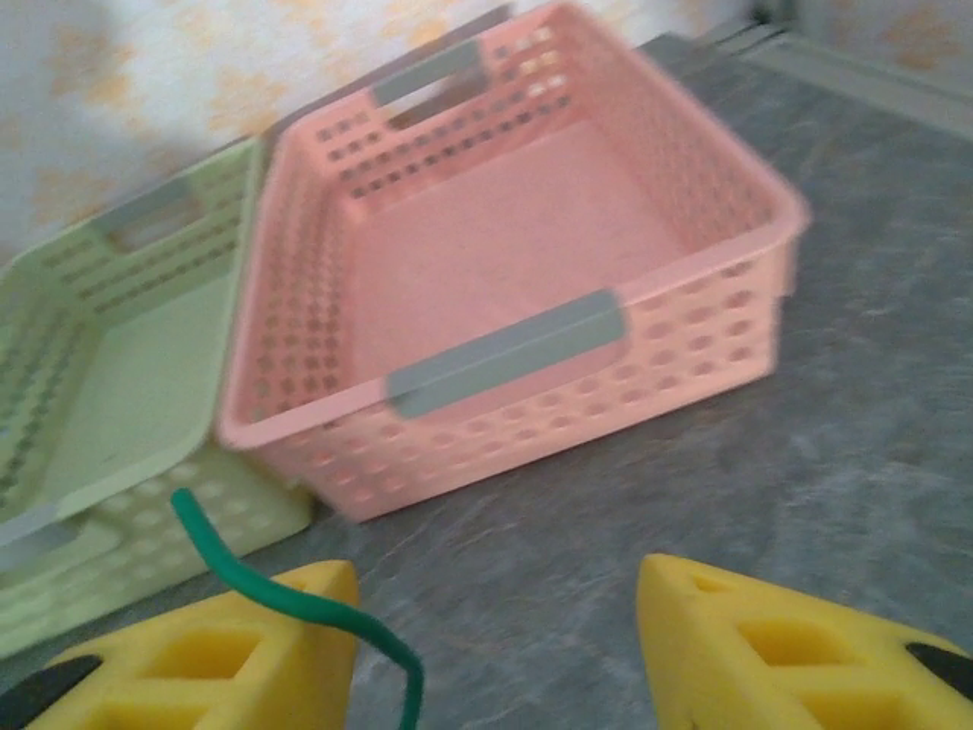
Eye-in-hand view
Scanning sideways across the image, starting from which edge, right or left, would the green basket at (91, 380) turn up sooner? left
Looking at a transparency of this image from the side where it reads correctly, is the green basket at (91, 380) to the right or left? left
